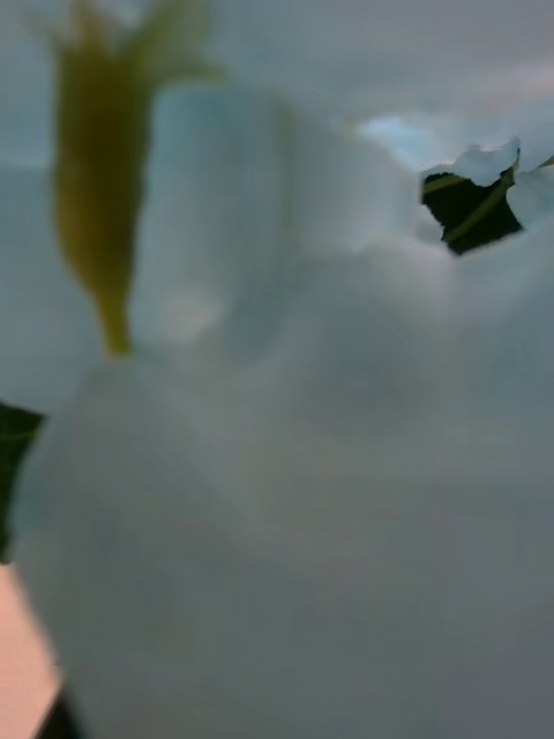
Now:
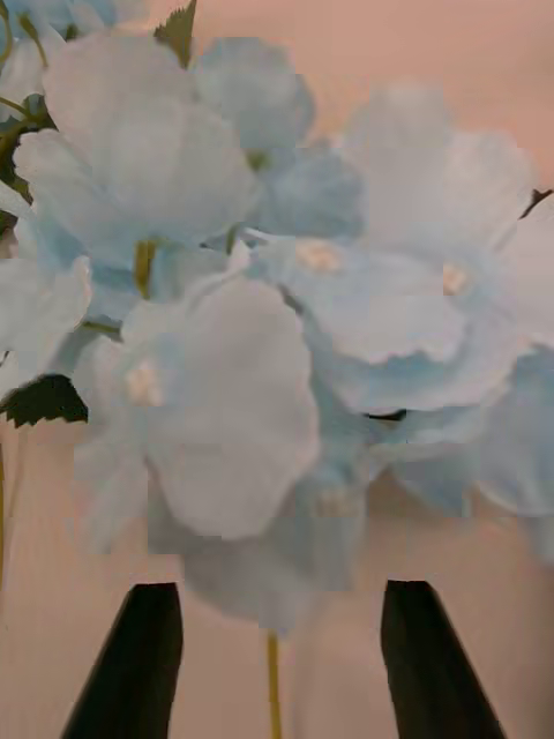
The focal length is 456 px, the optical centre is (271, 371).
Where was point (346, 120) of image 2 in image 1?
out of view
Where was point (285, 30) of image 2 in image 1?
out of view
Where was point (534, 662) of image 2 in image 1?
out of view
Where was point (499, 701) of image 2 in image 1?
out of view
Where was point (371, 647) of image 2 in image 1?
out of view
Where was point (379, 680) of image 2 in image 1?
out of view
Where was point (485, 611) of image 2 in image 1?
out of view
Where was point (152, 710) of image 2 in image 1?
on the gripper
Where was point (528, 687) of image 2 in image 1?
out of view
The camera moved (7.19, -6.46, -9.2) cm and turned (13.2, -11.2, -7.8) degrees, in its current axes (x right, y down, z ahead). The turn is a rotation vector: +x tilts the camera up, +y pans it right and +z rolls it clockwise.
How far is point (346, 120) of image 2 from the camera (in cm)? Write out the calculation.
In image 1: out of view, so can't triangulate
Depth by eye ≈ 16.9 cm
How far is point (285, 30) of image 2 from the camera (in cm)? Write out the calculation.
In image 1: out of view, so can't triangulate
Depth by eye ≈ 18.3 cm
